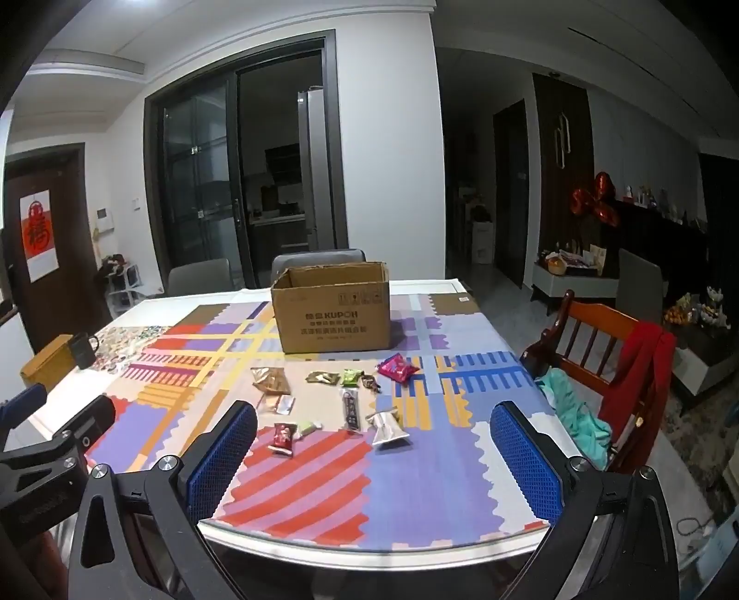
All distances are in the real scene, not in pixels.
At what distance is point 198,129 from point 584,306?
2.41 metres

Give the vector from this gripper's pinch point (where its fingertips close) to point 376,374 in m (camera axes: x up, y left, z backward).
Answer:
(-0.067, -0.003, -0.392)

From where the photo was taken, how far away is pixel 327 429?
399 mm

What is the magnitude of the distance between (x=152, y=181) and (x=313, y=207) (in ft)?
4.46

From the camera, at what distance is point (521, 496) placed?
262mm

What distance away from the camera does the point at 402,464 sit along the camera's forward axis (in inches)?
13.21

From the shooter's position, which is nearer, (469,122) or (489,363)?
(489,363)

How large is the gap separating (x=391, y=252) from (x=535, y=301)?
1.72 metres

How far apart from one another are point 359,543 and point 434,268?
1.65m

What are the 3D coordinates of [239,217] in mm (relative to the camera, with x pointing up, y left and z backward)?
(687, 912, -1706)

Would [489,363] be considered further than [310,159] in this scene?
No

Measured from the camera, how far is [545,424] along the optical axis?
0.36 m

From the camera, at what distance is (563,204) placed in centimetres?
208.8

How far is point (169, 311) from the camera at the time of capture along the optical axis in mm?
902

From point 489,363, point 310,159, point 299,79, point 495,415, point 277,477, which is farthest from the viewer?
point 299,79

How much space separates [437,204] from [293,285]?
1213mm

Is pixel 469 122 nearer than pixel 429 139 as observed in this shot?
No

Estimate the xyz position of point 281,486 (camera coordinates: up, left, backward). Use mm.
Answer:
(-216, 118, -304)

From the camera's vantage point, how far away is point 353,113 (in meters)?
1.34

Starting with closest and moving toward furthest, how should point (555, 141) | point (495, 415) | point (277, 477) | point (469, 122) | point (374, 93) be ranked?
point (495, 415) < point (277, 477) < point (374, 93) < point (555, 141) < point (469, 122)

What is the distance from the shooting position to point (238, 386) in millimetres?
497

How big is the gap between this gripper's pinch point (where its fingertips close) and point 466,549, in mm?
244

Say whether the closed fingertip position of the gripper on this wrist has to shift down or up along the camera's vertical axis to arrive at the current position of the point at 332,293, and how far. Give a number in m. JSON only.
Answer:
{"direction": "up", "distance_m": 0.082}

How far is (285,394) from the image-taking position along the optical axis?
1.519ft

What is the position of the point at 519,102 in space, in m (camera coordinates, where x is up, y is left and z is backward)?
(2.229, -1.506, -2.028)

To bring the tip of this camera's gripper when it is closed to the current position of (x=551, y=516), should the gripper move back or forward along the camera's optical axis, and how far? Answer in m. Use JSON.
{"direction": "back", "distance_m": 0.077}

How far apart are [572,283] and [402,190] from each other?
170.8 cm
